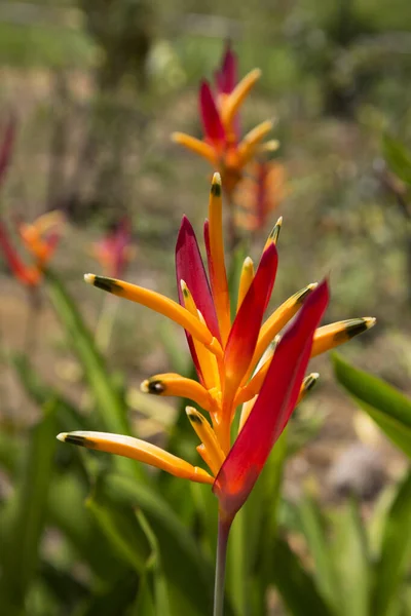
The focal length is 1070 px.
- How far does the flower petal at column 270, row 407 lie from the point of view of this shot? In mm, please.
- About 398 mm
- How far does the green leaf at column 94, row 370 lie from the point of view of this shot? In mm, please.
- About 722 mm
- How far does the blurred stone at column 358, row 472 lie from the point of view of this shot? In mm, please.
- About 1200 mm
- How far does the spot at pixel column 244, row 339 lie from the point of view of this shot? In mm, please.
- About 412 mm
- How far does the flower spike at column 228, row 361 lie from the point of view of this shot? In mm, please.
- About 414 mm
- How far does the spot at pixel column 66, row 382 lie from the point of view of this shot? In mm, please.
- About 1519 mm
